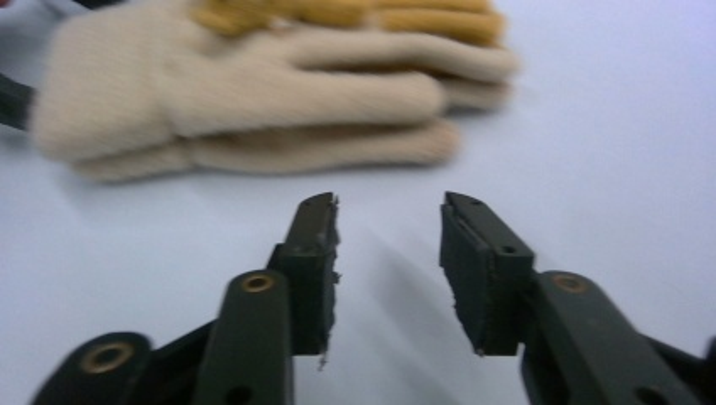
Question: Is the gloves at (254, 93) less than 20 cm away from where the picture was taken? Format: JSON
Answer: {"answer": true}

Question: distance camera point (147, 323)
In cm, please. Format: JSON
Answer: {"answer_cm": 12.8}

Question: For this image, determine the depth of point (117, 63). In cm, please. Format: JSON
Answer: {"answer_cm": 14.8}

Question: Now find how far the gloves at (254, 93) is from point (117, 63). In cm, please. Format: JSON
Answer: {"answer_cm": 6.3}

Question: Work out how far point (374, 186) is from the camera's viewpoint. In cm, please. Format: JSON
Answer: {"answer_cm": 15.3}

